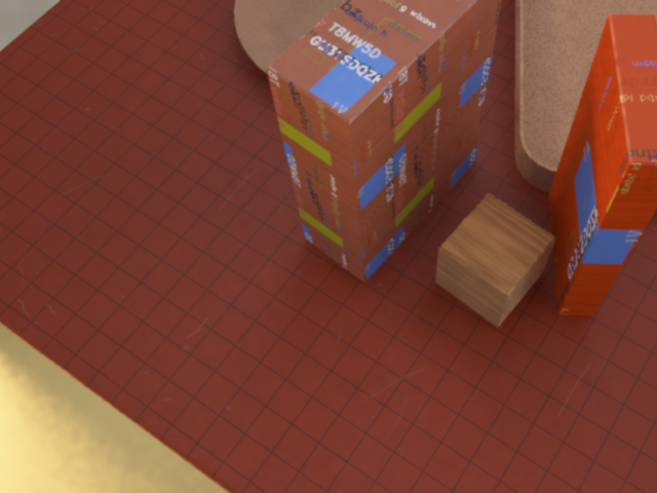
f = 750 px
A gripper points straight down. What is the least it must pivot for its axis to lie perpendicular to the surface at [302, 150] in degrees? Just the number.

90

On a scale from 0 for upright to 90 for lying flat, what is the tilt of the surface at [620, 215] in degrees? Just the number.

0

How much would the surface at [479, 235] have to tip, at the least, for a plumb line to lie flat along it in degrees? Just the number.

90

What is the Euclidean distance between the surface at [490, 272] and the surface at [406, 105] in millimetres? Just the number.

89

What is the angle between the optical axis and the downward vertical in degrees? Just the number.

28

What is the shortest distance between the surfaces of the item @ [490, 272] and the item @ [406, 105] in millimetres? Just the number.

27

